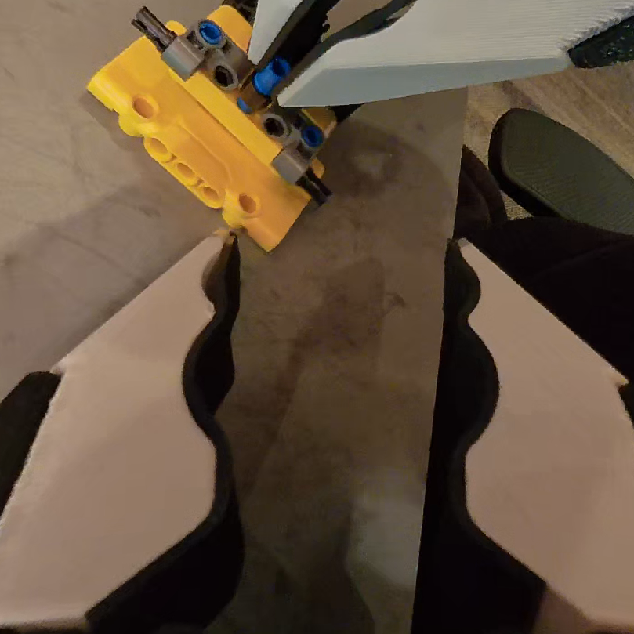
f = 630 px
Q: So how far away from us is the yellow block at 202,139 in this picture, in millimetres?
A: About 153 mm from the camera.
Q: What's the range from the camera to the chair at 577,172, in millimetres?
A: It's about 439 mm away.
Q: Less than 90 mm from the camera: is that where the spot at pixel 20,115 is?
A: Nope.
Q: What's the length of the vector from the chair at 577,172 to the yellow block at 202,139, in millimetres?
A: Approximately 363 mm.
